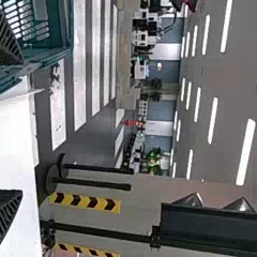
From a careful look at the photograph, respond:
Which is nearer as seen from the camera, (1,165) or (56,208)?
(1,165)

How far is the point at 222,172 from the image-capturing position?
5.295 meters

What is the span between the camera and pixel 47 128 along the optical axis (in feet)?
7.689

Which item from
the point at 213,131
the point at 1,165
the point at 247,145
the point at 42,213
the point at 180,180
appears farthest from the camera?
the point at 213,131

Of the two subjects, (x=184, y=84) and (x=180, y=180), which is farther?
(x=184, y=84)

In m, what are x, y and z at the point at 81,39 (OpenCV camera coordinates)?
(-0.661, -1.264, 3.222)

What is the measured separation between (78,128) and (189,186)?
5.564 feet

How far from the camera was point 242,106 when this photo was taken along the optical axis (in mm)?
4464

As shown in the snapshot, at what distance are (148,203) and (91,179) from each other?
890mm

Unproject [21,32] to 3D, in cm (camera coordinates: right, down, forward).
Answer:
(-18.8, -17.0, 39.3)

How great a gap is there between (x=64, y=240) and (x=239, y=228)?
187.5cm

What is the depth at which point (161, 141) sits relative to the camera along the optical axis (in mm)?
14604

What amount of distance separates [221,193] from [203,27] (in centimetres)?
712.5

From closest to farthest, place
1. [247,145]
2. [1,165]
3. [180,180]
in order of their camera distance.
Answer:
[1,165]
[180,180]
[247,145]

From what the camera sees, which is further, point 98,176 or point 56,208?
point 98,176

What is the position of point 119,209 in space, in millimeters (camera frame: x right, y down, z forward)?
(-99, 844, 2424)

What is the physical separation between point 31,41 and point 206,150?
22.629 ft

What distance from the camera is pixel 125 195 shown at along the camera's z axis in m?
2.614

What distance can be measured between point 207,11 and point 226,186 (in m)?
7.110

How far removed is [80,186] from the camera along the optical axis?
104.64 inches

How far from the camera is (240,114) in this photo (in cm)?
455.3

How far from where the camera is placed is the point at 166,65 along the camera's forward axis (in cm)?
1370.4

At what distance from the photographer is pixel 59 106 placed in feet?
8.595
